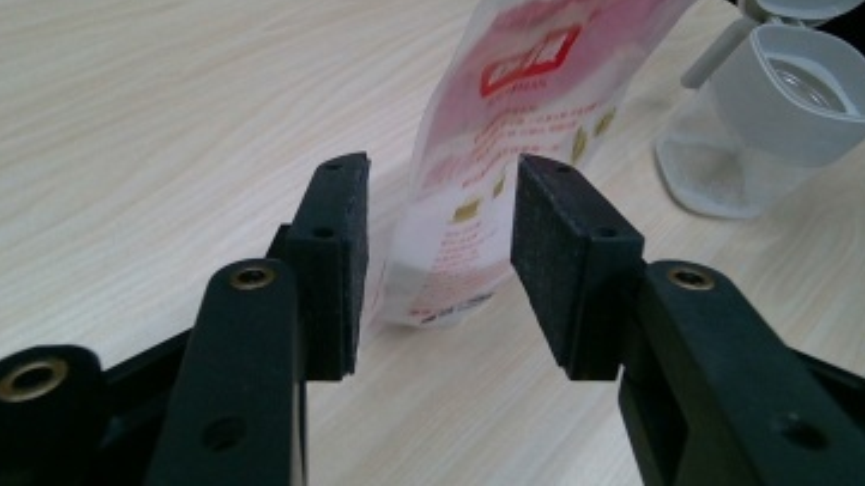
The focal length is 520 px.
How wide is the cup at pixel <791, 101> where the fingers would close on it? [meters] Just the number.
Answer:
0.087
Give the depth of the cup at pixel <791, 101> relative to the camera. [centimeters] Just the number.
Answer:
27.4
